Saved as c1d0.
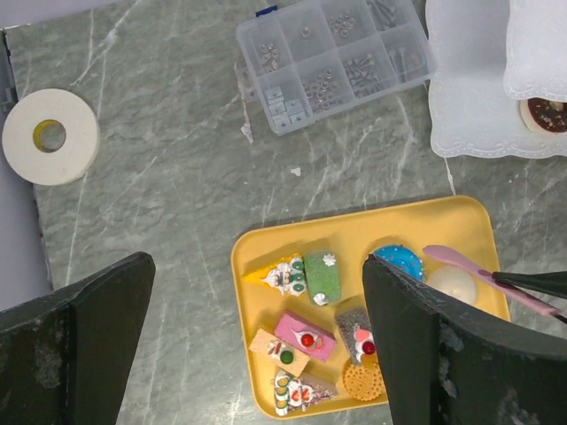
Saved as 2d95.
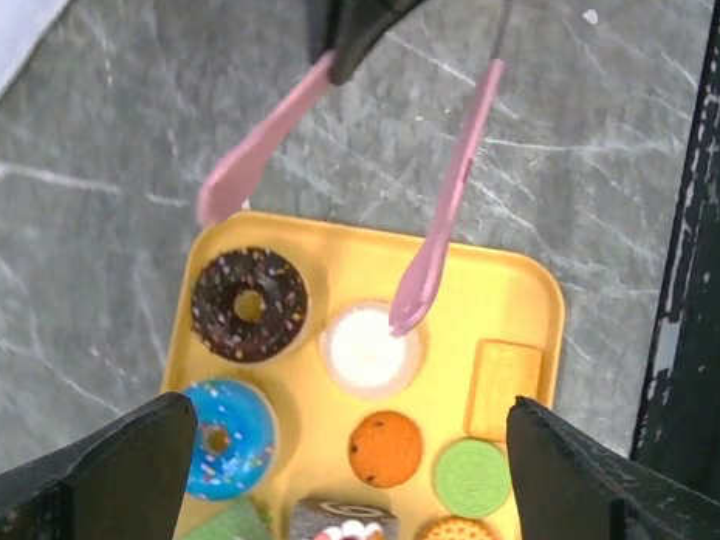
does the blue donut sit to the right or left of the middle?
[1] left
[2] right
1

